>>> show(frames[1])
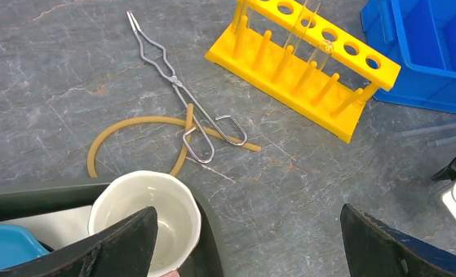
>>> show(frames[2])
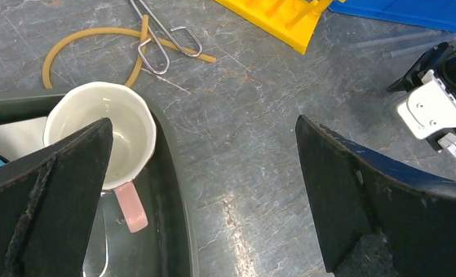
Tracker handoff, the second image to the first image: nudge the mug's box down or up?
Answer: down
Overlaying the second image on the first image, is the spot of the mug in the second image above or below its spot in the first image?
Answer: above
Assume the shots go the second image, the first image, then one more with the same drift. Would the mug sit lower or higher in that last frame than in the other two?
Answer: lower
